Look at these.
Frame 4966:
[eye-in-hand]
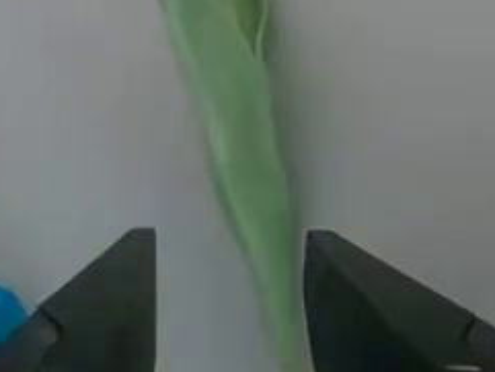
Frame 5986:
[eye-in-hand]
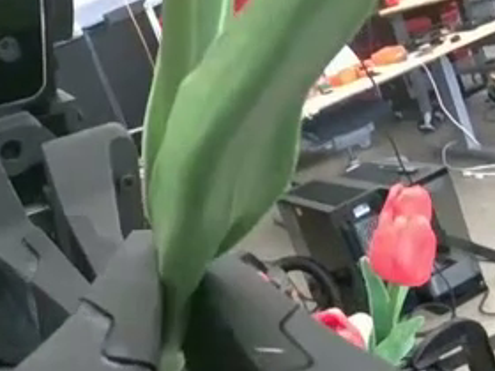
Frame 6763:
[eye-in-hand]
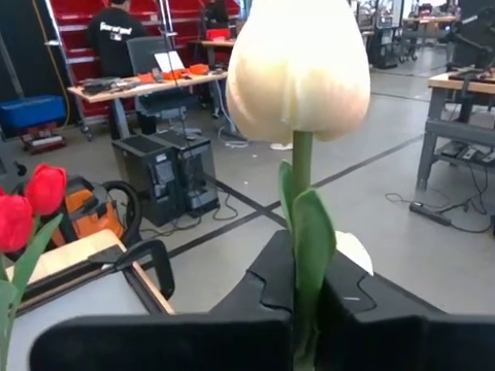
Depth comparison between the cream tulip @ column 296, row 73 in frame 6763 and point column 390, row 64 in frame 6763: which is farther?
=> Point column 390, row 64 in frame 6763.
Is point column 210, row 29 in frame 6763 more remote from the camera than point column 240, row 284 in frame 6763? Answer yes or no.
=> Yes.
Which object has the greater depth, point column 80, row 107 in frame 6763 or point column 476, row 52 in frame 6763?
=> Point column 80, row 107 in frame 6763.
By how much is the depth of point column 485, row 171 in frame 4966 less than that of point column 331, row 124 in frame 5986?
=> 3495 mm.
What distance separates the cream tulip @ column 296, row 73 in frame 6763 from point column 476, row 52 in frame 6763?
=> 2842 mm.
